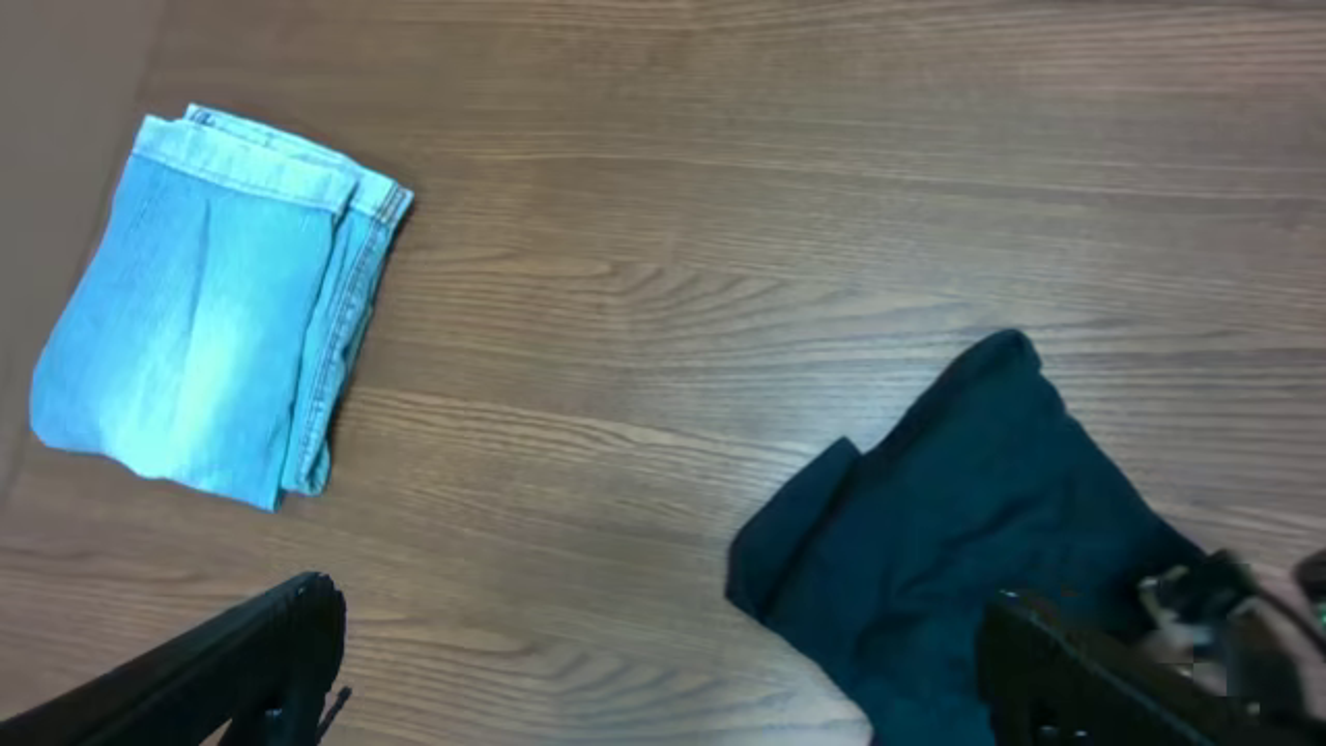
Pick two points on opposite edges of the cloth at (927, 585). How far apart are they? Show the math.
Physical span ≈ 22.9 cm
Edge pixels: (824, 670), (1096, 449)
Apparent span = √((1096 - 824)² + (670 - 449)²) = 350 px
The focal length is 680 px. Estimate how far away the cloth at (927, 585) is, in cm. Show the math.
Depth = focal length · physical span / apparent span = 680 · 22.9 / 350 = 44.5 cm
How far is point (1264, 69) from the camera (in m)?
0.492
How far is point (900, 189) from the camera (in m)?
0.507
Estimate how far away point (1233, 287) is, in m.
0.463
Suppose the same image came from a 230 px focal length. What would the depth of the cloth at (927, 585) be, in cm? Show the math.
Depth = focal length · physical span / apparent span = 230 · 22.9 / 350 = 15.0 cm
